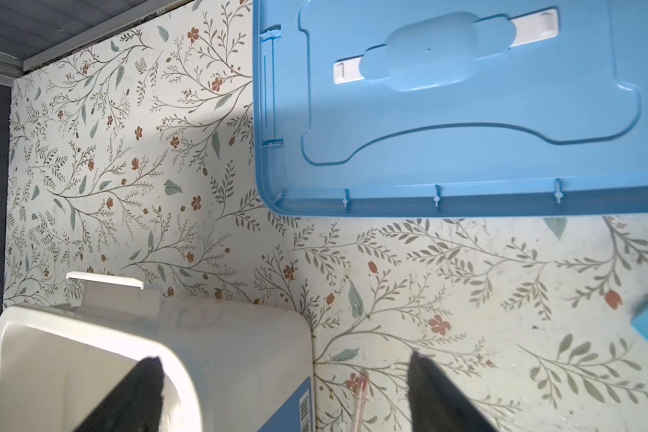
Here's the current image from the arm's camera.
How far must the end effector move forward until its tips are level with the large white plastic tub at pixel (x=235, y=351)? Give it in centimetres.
~9.1cm
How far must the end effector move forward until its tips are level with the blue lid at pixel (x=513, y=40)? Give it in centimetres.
~20.4cm
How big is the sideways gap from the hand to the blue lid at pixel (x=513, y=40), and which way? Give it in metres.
0.169m right
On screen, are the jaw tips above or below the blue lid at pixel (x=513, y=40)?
below
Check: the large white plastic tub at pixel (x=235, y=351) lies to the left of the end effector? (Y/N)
Y
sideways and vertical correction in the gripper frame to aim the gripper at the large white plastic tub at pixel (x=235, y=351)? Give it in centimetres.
3.0cm left, 10.7cm down
